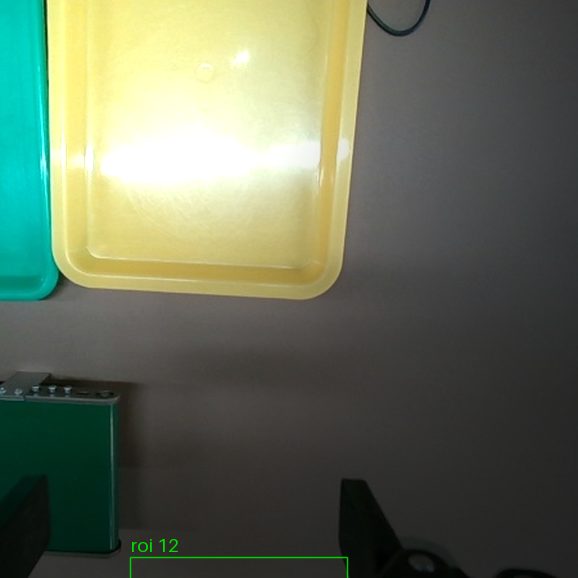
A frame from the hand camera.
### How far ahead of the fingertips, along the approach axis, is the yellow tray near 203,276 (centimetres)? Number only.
30.9

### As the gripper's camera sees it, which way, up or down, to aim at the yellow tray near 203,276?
up

